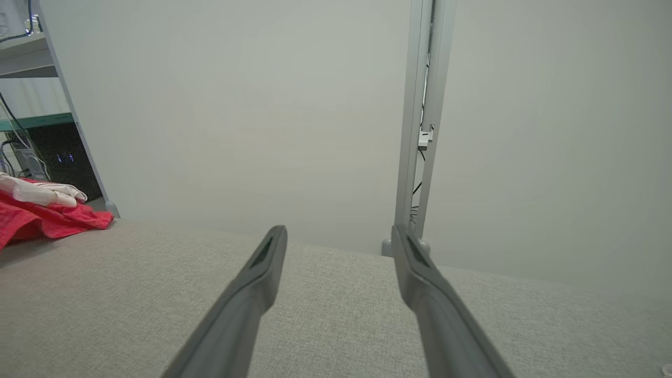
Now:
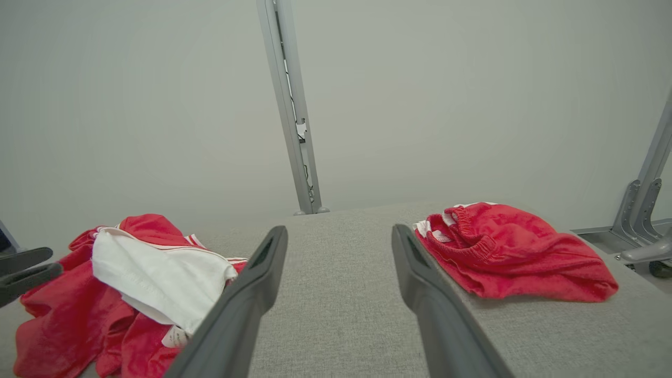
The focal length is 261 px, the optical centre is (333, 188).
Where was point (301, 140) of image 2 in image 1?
[421, 148]
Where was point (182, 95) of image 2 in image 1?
[291, 71]
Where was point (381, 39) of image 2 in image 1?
[585, 26]
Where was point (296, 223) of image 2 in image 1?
hidden
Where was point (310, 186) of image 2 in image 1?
[414, 207]
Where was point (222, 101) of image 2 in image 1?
[335, 84]
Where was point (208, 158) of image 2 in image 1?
[303, 150]
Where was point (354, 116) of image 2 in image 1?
[506, 131]
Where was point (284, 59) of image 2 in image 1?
[428, 39]
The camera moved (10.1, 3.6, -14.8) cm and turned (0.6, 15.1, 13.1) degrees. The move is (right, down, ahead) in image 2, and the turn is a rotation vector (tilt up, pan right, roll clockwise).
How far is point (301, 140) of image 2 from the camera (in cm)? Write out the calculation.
Match in image 1: (421, 148)
Lens distortion: small
Corrected for the turn = (421, 148) rotated by (-0.6, -15.1, -13.1) degrees = (339, 142)
Shift in x = 339 − 301 = 38 px
Pixels from centre = 339 − 333 = 6 px
Depth = (focal length × move right − pixels from centre × move ahead) ÷ shift = (261 × 10.1 − 6 × (-14.8)) ÷ 38 = (2636.1 − (-88.8)) ÷ 38 = 2724.9 ÷ 38 = 71.7 cm
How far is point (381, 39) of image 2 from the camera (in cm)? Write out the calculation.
Match in image 1: (585, 26)
Lens distortion: too large to triangulate
Estimated depth ≈ 61.4 cm
